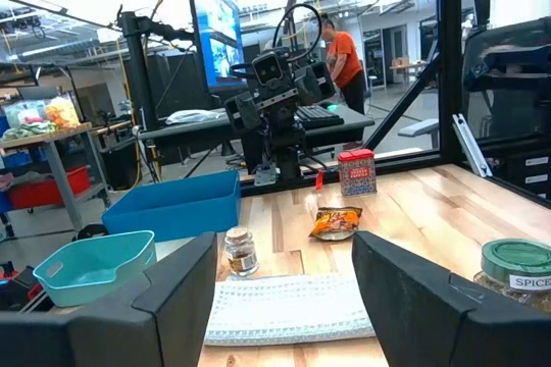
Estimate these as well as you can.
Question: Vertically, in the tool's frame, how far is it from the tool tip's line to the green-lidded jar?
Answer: down 6.5 cm

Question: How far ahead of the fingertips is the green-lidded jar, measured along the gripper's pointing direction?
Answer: 8.6 cm

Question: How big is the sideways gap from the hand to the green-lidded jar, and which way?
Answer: right 16.4 cm

